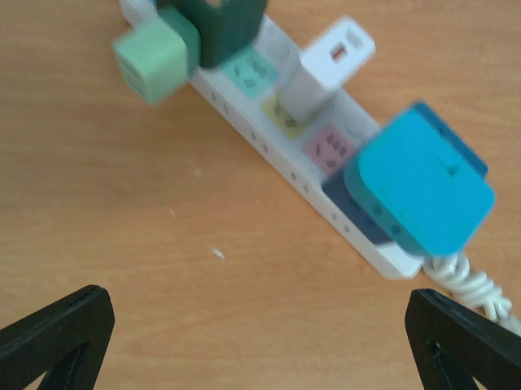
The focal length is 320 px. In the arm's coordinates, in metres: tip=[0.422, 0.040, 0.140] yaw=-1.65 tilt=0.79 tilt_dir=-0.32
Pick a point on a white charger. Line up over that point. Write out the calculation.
White charger: at (344, 48)
Spot straight below the gripper: (216, 297)
Gap right in the image ≈ 0.061 m
Gap up in the image ≈ 0.145 m
Image right, in the arm's axes = (cos(yaw), sin(yaw)) = (cos(-1.65), sin(-1.65)) = (-0.079, -0.997)
Image up, in the arm's axes = (-sin(yaw), cos(yaw)) = (0.997, -0.079)
Move = gap right · image right + gap up · image up = 0.061 · (-0.079, -0.997) + 0.145 · (0.997, -0.079) = (0.140, -0.072) m
Goal = tip + move = (0.422, 0.040) + (0.140, -0.072) = (0.562, -0.032) m
Distance to move = √(0.140² + (-0.072)²) = 0.157 m
Lined up before the move (within 0.02 m)? 0.157 ≥ 0.02, so no
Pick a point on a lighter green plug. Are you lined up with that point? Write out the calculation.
Lighter green plug: at (158, 54)
Spot straight below the gripper: (216, 297)
Gap right in the image ≈ -0.046 m
Gap up in the image ≈ 0.130 m
Image right, in the arm's axes = (cos(yaw), sin(yaw)) = (cos(-1.65), sin(-1.65)) = (-0.079, -0.997)
Image up, in the arm's axes = (-sin(yaw), cos(yaw)) = (0.997, -0.079)
Move = gap right · image right + gap up · image up = -0.046 · (-0.079, -0.997) + 0.130 · (0.997, -0.079) = (0.133, 0.036) m
Goal = tip + move = (0.422, 0.040) + (0.133, 0.036) = (0.555, 0.076) m
Distance to move = √(0.133² + 0.036²) = 0.138 m
Lined up (within 0.02 m)? 0.138 ≥ 0.02, so no
